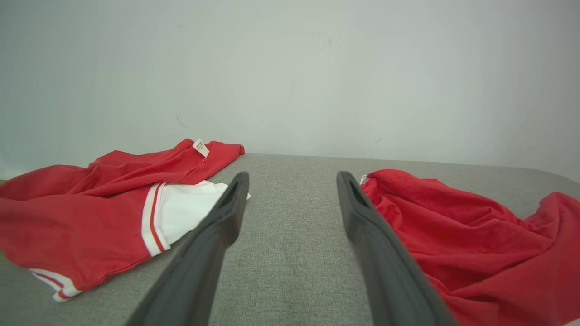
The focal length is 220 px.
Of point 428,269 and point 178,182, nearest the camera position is point 428,269.
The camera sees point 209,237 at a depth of 2.8 inches.
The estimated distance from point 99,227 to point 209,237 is 8.7 inches.
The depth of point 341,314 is 7.2 inches.
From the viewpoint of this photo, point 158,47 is 21.8 inches away.
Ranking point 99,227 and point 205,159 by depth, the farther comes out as point 205,159.
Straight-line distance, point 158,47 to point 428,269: 27.4 inches.
